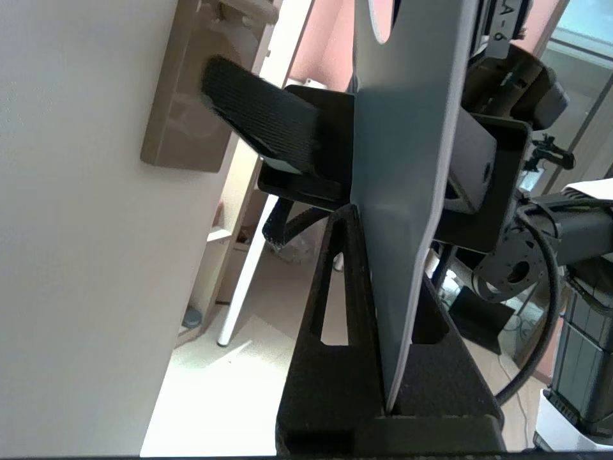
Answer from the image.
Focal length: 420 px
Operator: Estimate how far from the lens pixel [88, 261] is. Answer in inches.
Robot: About 15.1 inches
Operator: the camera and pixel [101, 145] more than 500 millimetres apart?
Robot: No
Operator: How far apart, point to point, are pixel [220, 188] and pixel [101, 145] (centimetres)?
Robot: About 13.4 centimetres
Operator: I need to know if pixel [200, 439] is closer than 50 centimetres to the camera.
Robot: No
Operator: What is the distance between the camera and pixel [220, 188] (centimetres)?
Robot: About 45.1 centimetres
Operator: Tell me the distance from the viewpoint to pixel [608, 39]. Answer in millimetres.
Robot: About 2692 millimetres
